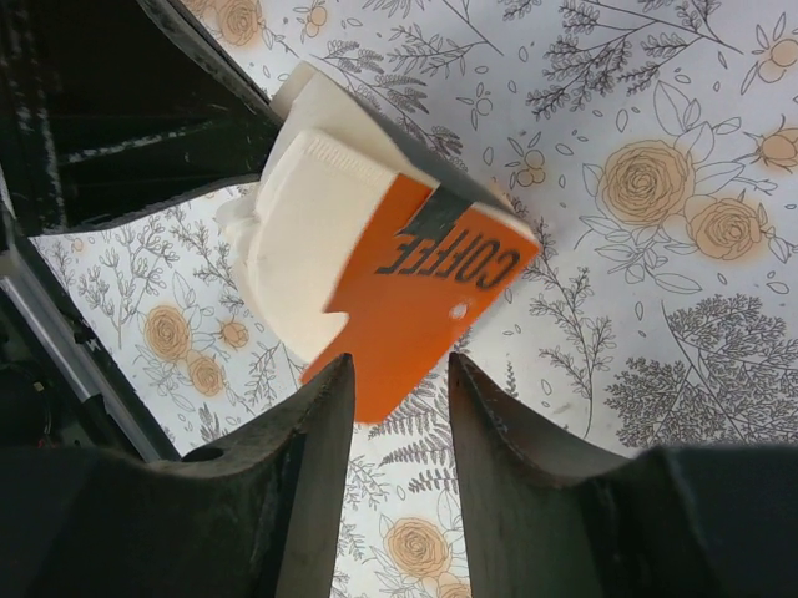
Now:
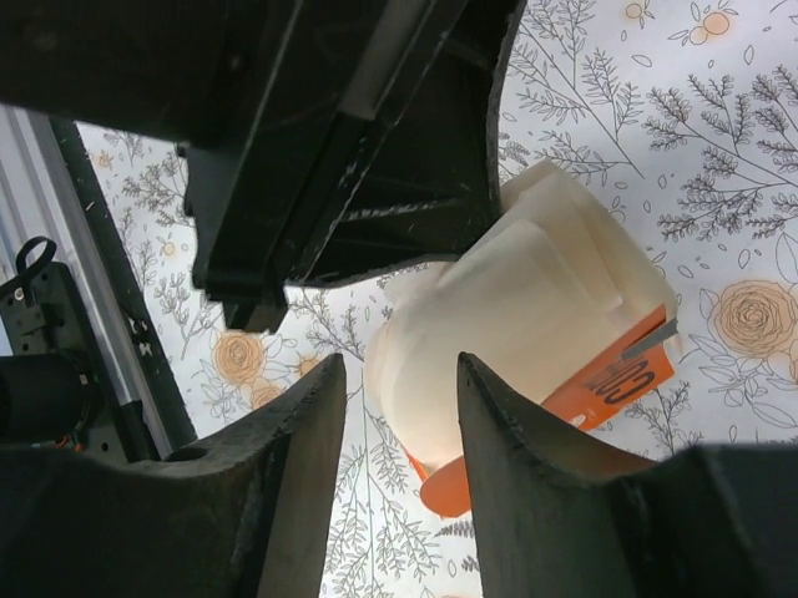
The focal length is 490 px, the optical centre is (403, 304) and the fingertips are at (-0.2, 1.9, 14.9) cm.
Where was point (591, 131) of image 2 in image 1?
[440, 15]
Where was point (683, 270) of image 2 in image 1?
[562, 149]
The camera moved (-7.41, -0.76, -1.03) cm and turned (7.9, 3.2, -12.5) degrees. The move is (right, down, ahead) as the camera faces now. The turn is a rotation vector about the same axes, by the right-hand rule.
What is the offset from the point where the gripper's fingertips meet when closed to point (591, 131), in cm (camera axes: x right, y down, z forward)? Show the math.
Same point in image 1: (440, 15)
Lens distortion: small
With the camera's turn undone = (440, 15) rotated by (-7.9, -3.2, 12.5) degrees = (461, 111)
Shift in x = 461 - 591 = -130 px
Pixels from centre = 461 - 403 = 58 px
Depth = (focal length * move right - pixels from centre * move ahead) / shift = (490 * (-7.41) - 58 * (-1.03)) / (-130) = (-3630.9 - (-59.74)) / (-130) = -3571.16 / (-130) = 27.5 cm
Right of the camera = (x - centre x) * depth / focal length = (591 - 403) * 27.5 / 490 = 10.6 cm
Down from the camera = (y - centre y) * depth / focal length = (131 - 304) * 27.5 / 490 = -9.7 cm
Offset = (right, down, depth) - fingertips = (10.6, -9.7, 27.5) - (-0.2, 1.9, 14.9) = (10.8, -11.6, 12.6) cm
Would the fingertips close on that exact spot? no
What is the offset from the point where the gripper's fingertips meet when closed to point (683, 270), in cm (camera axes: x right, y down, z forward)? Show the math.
Same point in image 1: (562, 149)
Lens distortion: small
With the camera's turn undone = (562, 149) rotated by (-7.9, -3.2, 12.5) degrees = (550, 255)
Shift in x = 550 - 683 = -133 px
Pixels from centre = 550 - 403 = 147 px
Depth = (focal length * move right - pixels from centre * move ahead) / shift = (490 * (-7.41) - 147 * (-1.03)) / (-133) = (-3630.9 - (-151.41)) / (-133) = -3479.49 / (-133) = 26.2 cm
Right of the camera = (x - centre x) * depth / focal length = (683 - 403) * 26.2 / 490 = 15.0 cm
Down from the camera = (y - centre y) * depth / focal length = (270 - 304) * 26.2 / 490 = -1.8 cm
Offset = (right, down, depth) - fingertips = (15.0, -1.8, 26.2) - (-0.2, 1.9, 14.9) = (15.2, -3.7, 11.3) cm
Would the fingertips close on that exact spot? no
